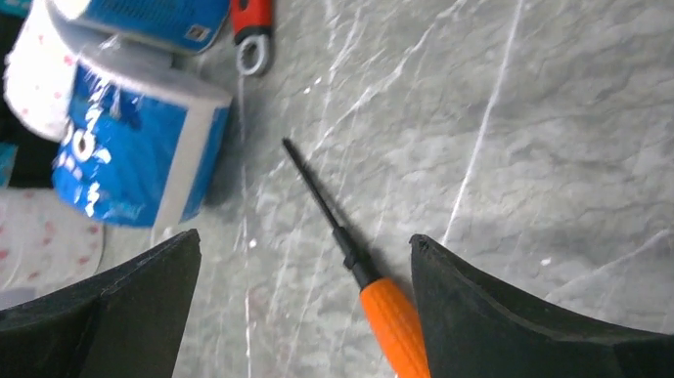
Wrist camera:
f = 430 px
### Facing the lens head-on, would the white paper towel roll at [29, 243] be off to your left or right?
right

### If this photo were flipped horizontally, which side would the white paper towel roll be on, right or left?
right

